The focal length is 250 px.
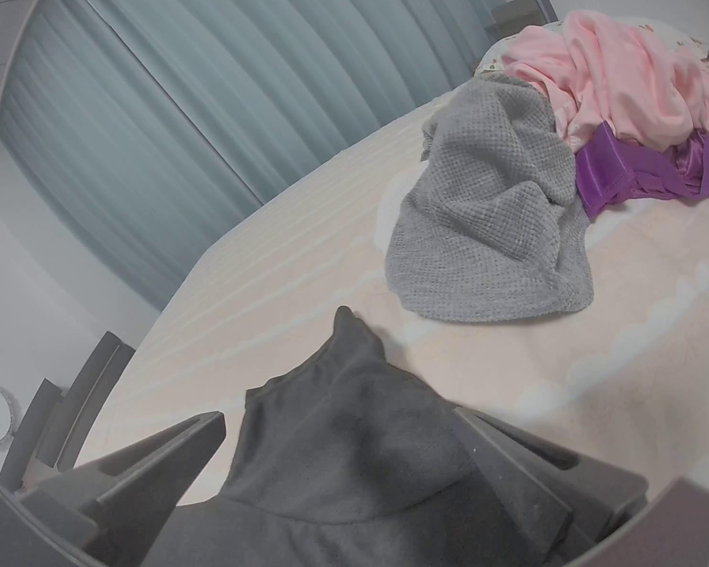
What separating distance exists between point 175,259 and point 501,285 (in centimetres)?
208.3

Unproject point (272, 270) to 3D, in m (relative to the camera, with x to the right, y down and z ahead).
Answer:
(-0.136, -0.022, 0.397)

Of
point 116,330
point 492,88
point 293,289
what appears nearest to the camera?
point 492,88

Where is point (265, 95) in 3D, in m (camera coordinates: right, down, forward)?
(-0.413, -0.927, 0.992)

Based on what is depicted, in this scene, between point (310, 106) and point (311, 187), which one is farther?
point (310, 106)

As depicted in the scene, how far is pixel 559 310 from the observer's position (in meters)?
0.105

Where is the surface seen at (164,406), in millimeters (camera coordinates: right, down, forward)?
(-286, 186, 285)

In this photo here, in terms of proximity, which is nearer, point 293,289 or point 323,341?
point 323,341

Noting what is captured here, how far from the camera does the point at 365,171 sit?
1.672ft

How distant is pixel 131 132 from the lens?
3.242ft

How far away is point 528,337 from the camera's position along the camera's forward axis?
121mm

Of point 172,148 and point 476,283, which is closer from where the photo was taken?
point 476,283

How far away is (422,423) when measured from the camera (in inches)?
4.25

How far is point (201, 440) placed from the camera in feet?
0.214

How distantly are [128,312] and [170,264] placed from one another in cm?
76.4

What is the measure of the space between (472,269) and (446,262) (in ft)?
0.062

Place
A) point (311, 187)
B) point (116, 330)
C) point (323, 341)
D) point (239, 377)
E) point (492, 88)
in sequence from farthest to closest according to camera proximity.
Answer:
point (116, 330)
point (311, 187)
point (239, 377)
point (323, 341)
point (492, 88)

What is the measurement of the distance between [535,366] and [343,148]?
1.306 meters

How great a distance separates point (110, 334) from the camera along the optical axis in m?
1.483

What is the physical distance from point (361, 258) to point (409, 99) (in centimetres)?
119.1

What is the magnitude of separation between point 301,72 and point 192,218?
1.095 metres

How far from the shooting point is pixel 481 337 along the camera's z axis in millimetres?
138

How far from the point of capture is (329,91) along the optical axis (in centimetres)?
100.5
